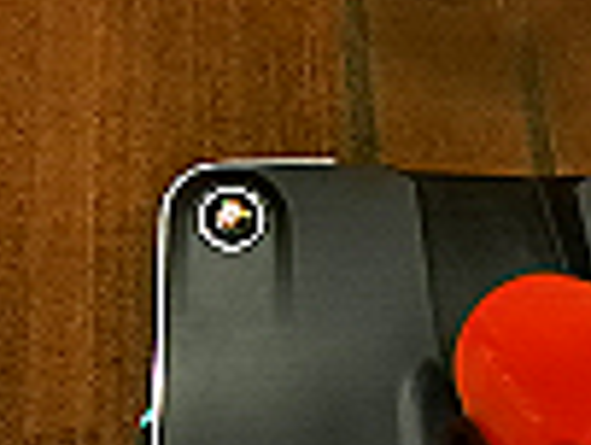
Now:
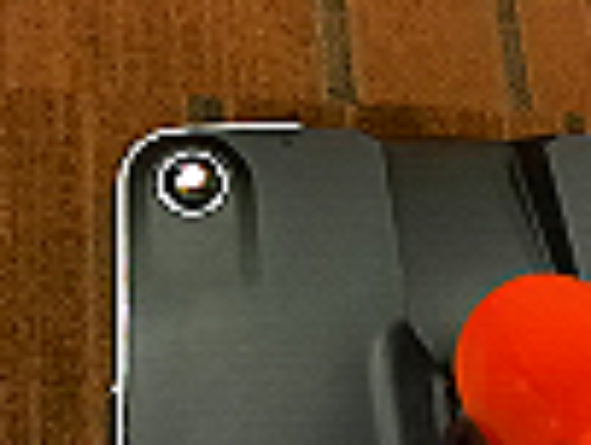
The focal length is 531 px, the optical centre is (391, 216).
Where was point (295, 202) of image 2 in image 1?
[330, 238]
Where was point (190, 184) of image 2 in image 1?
[229, 220]
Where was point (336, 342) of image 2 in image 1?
[366, 381]
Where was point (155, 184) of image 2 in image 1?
[195, 219]
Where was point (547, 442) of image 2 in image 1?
on the gripper
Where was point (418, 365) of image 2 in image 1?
[447, 407]
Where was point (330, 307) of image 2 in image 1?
[361, 345]
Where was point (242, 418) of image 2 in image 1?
out of view
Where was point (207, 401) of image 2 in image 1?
[239, 436]
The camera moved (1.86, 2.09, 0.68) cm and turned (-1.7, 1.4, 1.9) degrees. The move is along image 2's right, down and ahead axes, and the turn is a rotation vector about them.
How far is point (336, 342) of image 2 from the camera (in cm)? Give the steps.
Match in image 1: (366, 381)
Lens distortion: small
Corrected for the turn = (366, 381) rotated by (1.7, -1.4, -1.9) degrees = (358, 365)
Disparity in y = 365 - 342 = 23 px
Pixels from centre = 365 - 216 = 149 px
Depth = (focal length * move down - pixels from centre * move ahead) / disparity = (531 * 2.09 - 149 * 0.68) / 23 = (1109.79 - 101.32) / 23 = 1008.47 / 23 = 43.8 cm
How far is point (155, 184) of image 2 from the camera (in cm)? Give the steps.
Match in image 1: (195, 219)
Lens distortion: small
Corrected for the turn = (195, 219) rotated by (1.7, -1.4, -1.9) degrees = (180, 210)
Disparity in y = 210 - 184 = 26 px
Pixels from centre = 210 - 216 = -6 px
Depth = (focal length * move down - pixels from centre * move ahead) / disparity = (531 * 2.09 - (-6) * 0.68) / 26 = (1109.79 - (-4.08)) / 26 = 1113.87 / 26 = 42.8 cm
